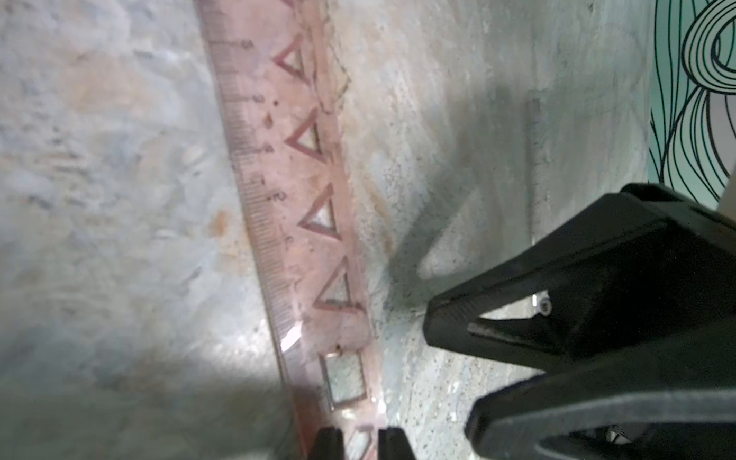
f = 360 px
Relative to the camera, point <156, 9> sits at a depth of 6.5 cm.
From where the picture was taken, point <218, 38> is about 7.3 cm away.
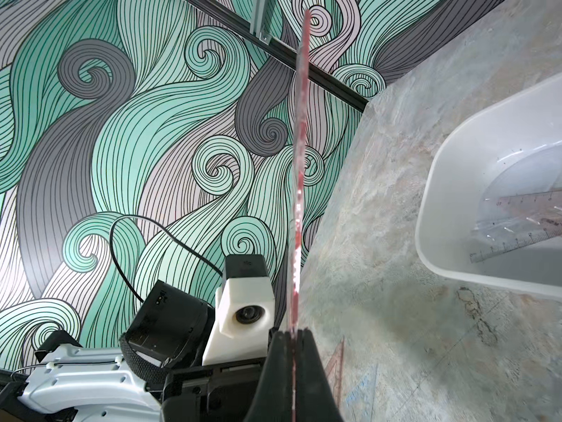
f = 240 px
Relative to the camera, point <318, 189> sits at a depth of 76.2 cm.
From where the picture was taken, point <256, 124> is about 72.1 cm away.
